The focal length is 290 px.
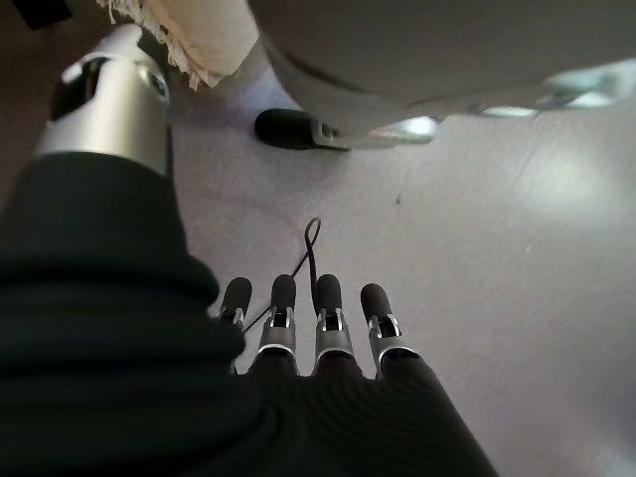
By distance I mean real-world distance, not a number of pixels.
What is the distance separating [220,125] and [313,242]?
10.54 inches

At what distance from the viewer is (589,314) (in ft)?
2.03

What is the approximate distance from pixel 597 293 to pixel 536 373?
0.21 m

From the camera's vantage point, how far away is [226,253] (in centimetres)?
56.9

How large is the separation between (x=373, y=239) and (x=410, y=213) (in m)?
0.09

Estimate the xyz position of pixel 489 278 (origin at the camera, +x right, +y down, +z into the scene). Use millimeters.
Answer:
(393, 74, 591)

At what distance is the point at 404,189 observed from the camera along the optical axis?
0.55 m

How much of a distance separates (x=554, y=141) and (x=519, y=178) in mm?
84

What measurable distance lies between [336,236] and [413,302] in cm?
21.5

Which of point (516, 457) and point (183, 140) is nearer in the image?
point (183, 140)

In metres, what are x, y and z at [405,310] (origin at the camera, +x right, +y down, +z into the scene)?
(0.232, 0.141, 0.607)

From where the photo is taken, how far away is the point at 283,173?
53.8 cm

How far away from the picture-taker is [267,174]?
536 mm

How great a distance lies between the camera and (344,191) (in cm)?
54.5

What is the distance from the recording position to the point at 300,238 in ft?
1.87

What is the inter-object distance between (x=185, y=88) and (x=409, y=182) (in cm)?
41.9

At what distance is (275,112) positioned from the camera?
19.65 inches

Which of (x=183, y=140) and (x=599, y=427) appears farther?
(x=599, y=427)

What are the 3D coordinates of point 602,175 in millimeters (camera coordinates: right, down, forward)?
(581, -125, 543)

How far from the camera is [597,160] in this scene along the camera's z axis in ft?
1.76
